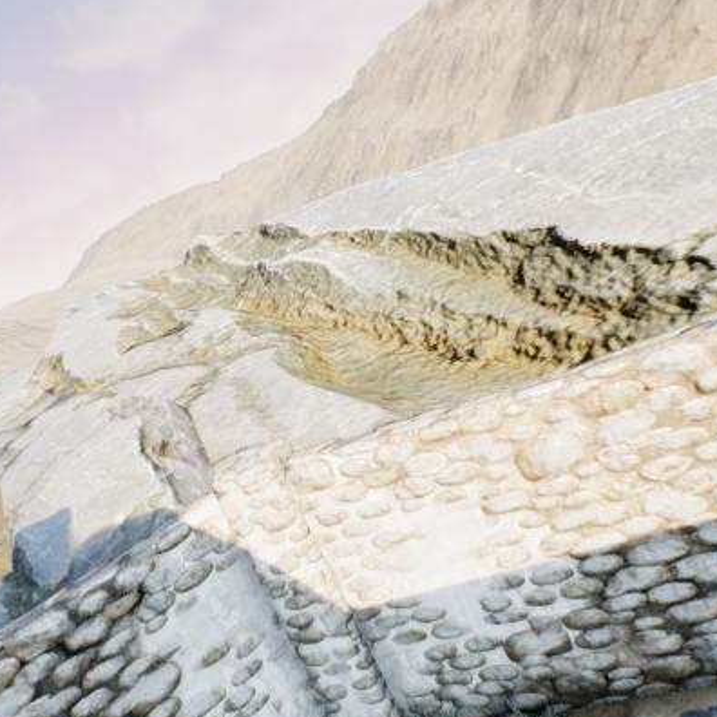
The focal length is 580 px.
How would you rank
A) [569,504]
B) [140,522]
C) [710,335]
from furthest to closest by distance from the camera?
[140,522] → [569,504] → [710,335]

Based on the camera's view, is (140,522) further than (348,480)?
Yes

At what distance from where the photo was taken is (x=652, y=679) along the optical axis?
5602mm

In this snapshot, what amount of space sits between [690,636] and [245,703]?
4061 millimetres

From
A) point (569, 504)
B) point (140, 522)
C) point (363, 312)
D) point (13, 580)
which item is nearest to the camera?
point (569, 504)

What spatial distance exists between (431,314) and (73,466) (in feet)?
18.7

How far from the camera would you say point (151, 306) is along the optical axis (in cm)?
1469

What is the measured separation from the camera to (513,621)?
18.6 ft

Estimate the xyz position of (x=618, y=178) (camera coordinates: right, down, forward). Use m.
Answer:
(3.80, -2.70, 8.76)

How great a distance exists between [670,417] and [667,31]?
43936 millimetres

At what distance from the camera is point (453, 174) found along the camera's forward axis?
11096 mm

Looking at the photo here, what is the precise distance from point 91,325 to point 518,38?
66465 mm

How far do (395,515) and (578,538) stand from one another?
156cm

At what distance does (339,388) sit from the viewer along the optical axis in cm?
872

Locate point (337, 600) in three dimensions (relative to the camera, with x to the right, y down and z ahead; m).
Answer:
(-0.23, 2.29, 5.80)

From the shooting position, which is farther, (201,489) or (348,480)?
(201,489)

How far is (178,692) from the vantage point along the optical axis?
220 inches

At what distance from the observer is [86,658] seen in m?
5.24

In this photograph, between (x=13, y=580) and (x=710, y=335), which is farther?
(x=13, y=580)

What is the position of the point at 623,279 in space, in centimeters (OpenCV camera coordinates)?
(329, -103, 755)

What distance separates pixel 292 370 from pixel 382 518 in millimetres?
4159

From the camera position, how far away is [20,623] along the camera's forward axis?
16.8ft

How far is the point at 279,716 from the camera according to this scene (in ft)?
19.7
